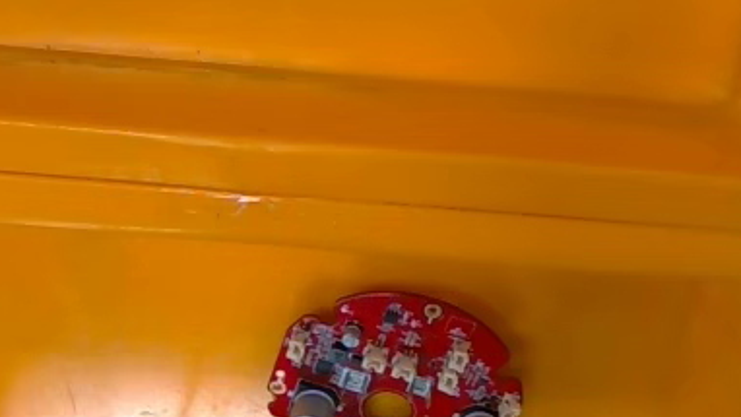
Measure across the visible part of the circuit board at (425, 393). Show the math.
True span ≈ 9.0 cm
Endpoints: (279, 357), (516, 416)
Span in pixels = √((516 - 279)² + (416 - 357)²) = 244 px
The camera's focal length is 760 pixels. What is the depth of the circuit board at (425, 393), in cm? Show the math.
Distance = focal length × true span / span in pixels = 760 × 9.0 / 244 = 28.0 cm
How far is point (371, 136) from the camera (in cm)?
21.0
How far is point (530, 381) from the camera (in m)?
0.292
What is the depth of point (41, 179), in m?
0.202
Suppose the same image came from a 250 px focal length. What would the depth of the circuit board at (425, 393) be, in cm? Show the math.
Distance = focal length × true span / span in pixels = 250 × 9.0 / 244 = 9.2 cm
